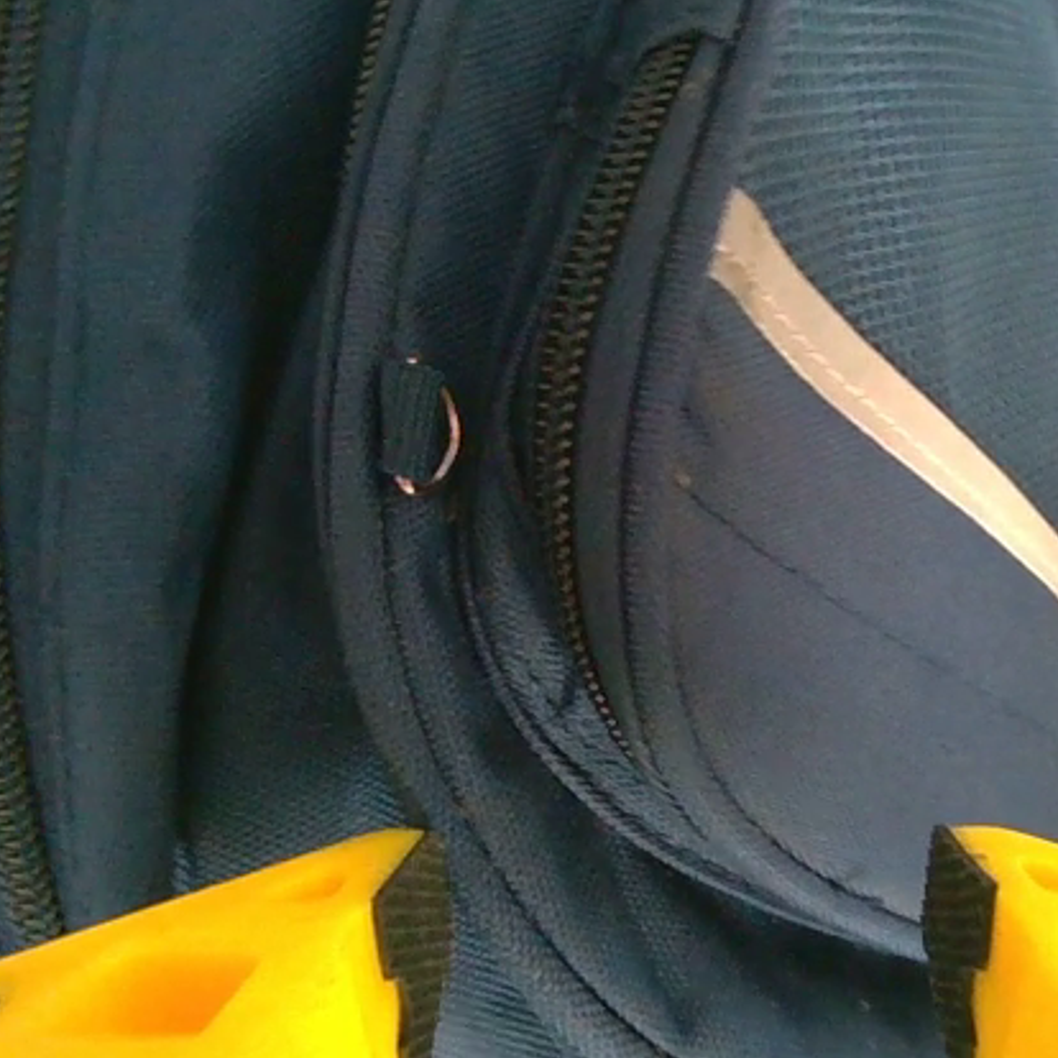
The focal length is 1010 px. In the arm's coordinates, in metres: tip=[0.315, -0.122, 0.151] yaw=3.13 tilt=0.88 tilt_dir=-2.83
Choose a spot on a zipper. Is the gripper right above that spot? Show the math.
Zipper: at (8, 811)
Going straight down, the gripper lands at: (540, 808)
Gap right in the picture: about -0.041 m
Gap up in the picture: about 0.006 m
Picture right, in the arm's axes = (cos(yaw), sin(yaw)) = (cos(3.13), sin(3.13)) = (-1.000, 0.012)
Picture up, in the arm's axes = (-sin(yaw), cos(yaw)) = (-0.012, -1.000)
Move = gap right * picture right + gap up * picture up = -0.041 * (-1.000, 0.012) + 0.006 * (-0.012, -1.000) = (0.041, -0.006) m
New position = tip + move = (0.315, -0.122) + (0.041, -0.006) = (0.356, -0.128) m
Distance to move = sqrt(0.041^2 + (-0.006)^2) = 0.041 m
Lined up (within 0.02 m)? 0.041 >= 0.02, so no
